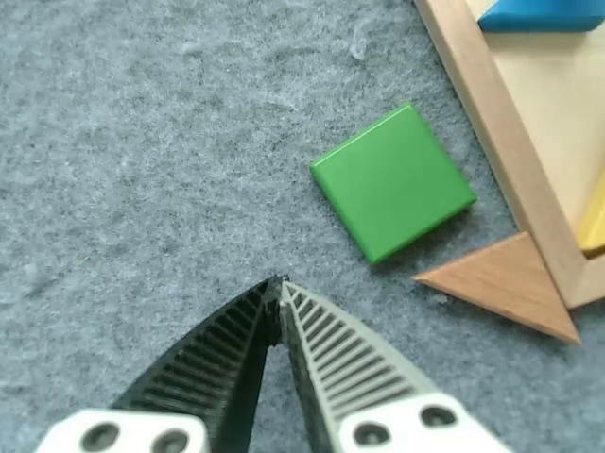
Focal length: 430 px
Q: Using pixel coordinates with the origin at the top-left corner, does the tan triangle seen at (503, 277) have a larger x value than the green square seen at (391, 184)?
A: yes
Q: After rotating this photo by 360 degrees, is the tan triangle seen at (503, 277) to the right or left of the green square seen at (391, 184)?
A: right
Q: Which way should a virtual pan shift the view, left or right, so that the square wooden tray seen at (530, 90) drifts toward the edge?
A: left
